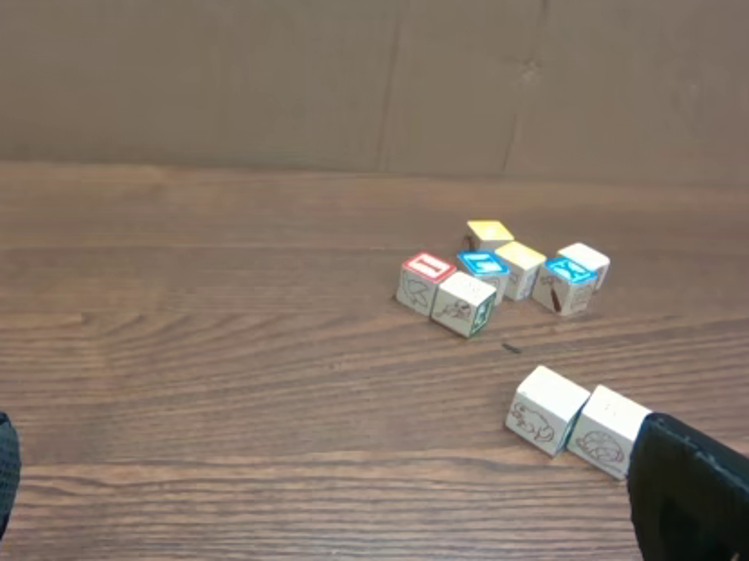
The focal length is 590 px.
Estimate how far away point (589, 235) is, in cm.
55.3
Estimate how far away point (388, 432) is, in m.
0.323
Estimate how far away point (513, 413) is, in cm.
32.4
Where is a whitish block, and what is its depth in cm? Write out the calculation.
Position in the image: (551, 397)
Opposite edges: (529, 440), (561, 377)
Apparent size = √((561 - 529)² + (440 - 377)²) = 71 px
True size ≈ 3.9 cm
Depth = focal length × true size / apparent size = 590 × 3.9 / 71 = 32.4 cm
